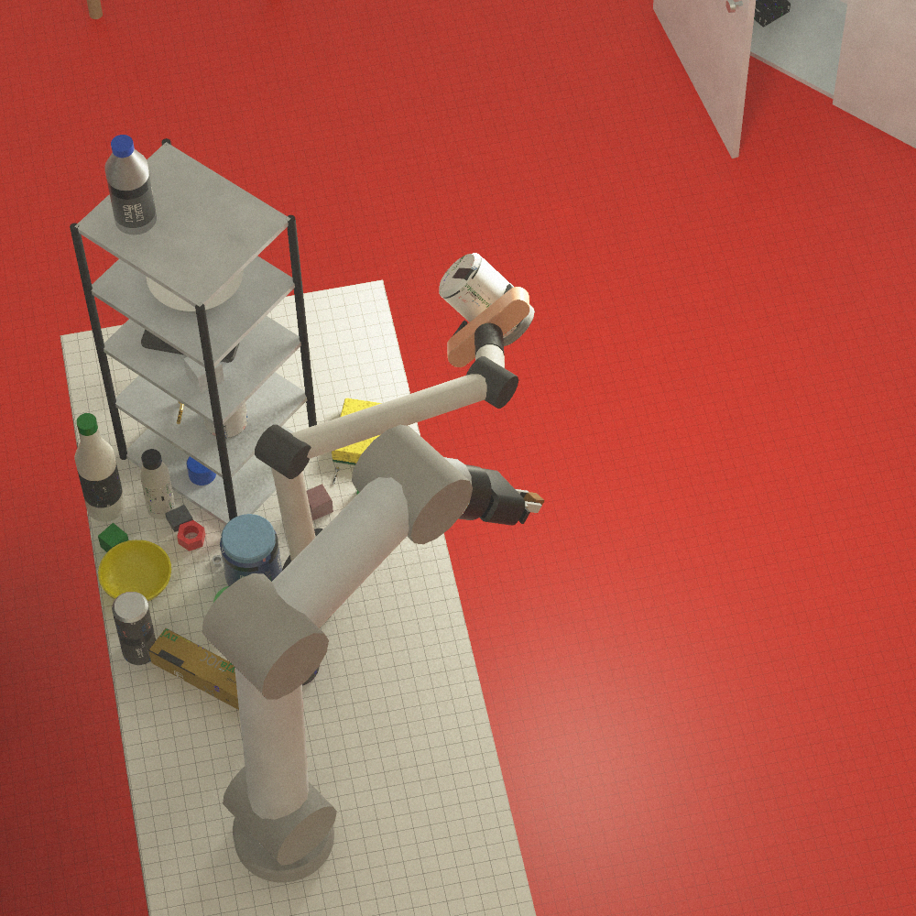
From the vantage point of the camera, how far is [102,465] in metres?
3.998

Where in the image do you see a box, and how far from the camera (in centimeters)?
(195, 666), 392.4 centimeters

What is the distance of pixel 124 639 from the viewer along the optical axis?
154.04 inches

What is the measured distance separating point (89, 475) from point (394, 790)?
66.9cm

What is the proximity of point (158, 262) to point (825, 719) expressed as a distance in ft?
5.348

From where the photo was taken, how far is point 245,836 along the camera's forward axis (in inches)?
148.61

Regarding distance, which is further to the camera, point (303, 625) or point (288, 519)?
point (288, 519)

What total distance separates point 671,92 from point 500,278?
1.647 meters

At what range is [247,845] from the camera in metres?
3.767

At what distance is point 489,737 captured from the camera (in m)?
3.896

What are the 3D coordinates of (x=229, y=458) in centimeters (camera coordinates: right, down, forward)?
(-34.4, 0.1, 399.6)

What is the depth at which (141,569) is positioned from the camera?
4.062m

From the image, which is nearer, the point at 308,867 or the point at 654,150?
the point at 308,867

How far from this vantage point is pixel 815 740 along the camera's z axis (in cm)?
464.6

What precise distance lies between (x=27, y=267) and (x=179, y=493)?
1270mm

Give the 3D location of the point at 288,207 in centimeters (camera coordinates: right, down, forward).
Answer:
(-34.1, -50.3, 533.2)

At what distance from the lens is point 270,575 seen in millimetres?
4000

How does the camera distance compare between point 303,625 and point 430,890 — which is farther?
point 430,890

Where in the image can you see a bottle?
[156,485]
